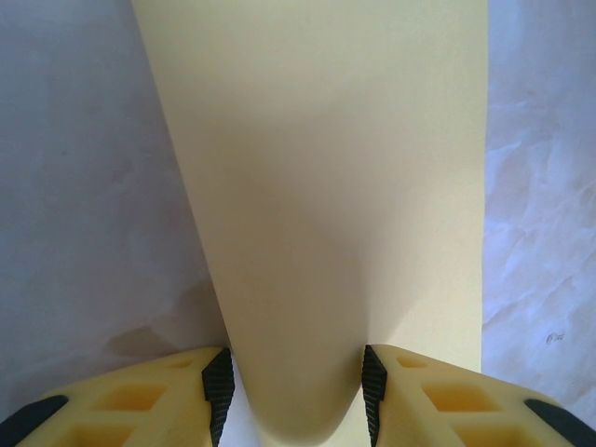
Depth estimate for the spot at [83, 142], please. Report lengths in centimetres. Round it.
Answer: Around 7 cm
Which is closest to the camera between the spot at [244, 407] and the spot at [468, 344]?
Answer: The spot at [244, 407]
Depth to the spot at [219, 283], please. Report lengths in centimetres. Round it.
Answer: Around 8 cm
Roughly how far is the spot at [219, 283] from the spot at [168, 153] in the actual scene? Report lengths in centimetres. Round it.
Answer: Around 3 cm
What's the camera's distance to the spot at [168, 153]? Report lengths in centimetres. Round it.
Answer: Around 7 cm
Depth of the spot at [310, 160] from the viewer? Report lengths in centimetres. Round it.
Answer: Around 8 cm
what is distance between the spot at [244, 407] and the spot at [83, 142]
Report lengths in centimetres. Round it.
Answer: Around 8 cm
